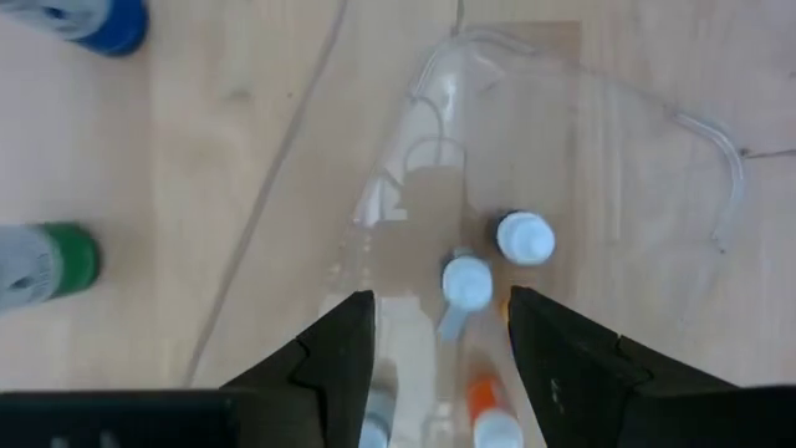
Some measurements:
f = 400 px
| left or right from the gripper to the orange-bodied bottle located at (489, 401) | right |
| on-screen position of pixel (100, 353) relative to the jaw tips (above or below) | below |
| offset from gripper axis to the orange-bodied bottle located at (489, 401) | 2 cm to the right, 6 cm down |
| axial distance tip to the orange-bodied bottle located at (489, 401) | 3 cm |
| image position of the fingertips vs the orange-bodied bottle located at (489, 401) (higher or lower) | higher |
